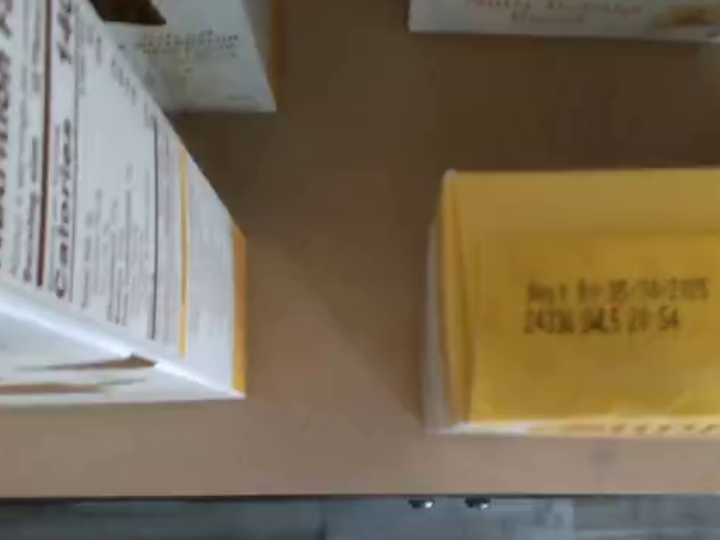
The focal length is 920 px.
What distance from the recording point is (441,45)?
31.0 centimetres

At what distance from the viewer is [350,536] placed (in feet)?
3.307

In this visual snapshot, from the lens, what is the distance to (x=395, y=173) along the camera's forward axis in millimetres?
302

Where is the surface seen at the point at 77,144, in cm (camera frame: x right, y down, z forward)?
(-4.1, -1.8, 13.5)

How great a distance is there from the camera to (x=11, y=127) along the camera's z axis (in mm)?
112

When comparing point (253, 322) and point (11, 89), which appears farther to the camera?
point (253, 322)

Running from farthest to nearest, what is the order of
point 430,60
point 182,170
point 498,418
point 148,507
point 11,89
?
point 148,507, point 430,60, point 182,170, point 498,418, point 11,89

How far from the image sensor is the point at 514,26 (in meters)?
0.304

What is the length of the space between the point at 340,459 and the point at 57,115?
180 mm

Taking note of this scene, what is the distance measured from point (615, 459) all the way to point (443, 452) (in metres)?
0.053

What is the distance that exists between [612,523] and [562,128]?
0.798m

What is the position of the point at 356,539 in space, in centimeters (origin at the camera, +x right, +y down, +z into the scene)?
(-0.4, 29.6, 100.7)

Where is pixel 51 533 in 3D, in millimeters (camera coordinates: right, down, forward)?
(-340, 290, 1023)

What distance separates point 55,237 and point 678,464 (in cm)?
21.8

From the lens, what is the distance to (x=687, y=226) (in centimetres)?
16.0

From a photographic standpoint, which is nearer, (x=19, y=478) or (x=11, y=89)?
(x=11, y=89)

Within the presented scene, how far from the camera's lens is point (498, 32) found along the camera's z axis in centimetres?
31.0

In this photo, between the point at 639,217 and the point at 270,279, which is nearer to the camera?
the point at 639,217

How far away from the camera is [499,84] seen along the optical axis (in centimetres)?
30.7

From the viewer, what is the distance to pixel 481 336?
0.508 feet

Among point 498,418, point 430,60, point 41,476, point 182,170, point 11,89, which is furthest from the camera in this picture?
point 430,60

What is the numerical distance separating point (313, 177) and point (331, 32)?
0.051 metres

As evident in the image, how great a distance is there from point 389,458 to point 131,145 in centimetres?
15.4
